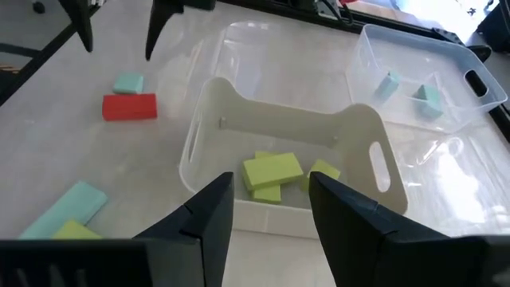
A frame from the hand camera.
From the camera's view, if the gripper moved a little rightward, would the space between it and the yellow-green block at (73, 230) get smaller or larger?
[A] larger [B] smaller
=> [A]
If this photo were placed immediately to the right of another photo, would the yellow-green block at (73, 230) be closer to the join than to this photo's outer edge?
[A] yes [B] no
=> [A]
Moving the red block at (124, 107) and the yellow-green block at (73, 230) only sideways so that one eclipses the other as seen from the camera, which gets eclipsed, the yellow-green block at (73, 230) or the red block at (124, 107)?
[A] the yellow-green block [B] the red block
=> [B]
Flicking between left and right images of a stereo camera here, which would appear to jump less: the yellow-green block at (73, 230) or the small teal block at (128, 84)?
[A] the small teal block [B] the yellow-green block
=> [A]
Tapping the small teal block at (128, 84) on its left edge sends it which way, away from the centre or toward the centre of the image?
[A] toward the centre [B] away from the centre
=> [A]
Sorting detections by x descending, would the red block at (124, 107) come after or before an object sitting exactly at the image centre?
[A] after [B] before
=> [A]
